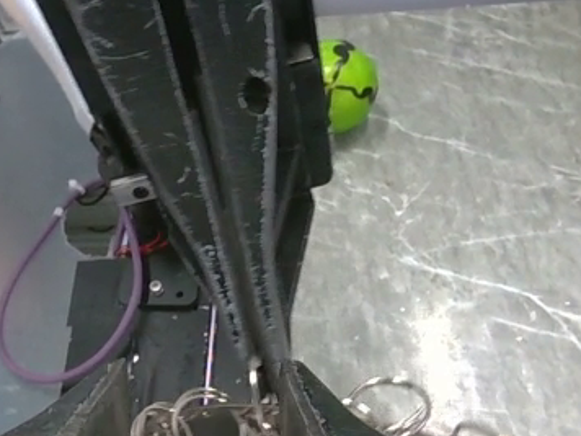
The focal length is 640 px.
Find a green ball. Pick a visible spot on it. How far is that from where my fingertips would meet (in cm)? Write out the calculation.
Where the fingertips would meet: pixel (201, 373), depth ≈ 14.9 cm
Green ball: pixel (351, 72), depth ≈ 55.0 cm
Forward = object depth - fingertip depth = 55.0 - 14.9 = 40.1 cm
Right of the fingertips ≈ 11.5 cm
Down from the fingertips ≈ -20.9 cm
Distance = sqrt(forward^2 + right^2 + down^2) = sqrt(40.1^2 + 11.5^2 + (-20.9)^2) = 46.7 cm
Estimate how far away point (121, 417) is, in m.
0.137
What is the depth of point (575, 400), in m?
0.463
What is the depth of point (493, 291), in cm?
51.4
